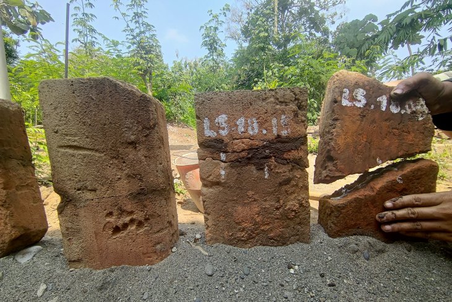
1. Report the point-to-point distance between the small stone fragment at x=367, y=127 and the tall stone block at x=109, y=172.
A string stretched from the small stone fragment at x=367, y=127 to the tall stone block at x=109, y=172 would measure 14.7 inches.
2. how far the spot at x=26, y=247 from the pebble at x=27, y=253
Measured in 3D, the distance from the spot at x=26, y=247 to the pebble at x=27, y=253 is 0.7 inches.
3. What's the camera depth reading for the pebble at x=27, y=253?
The camera is separated from the pebble at x=27, y=253 by 14.7 inches.
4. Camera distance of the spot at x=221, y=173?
The spot at x=221, y=173 sits 14.6 inches from the camera.
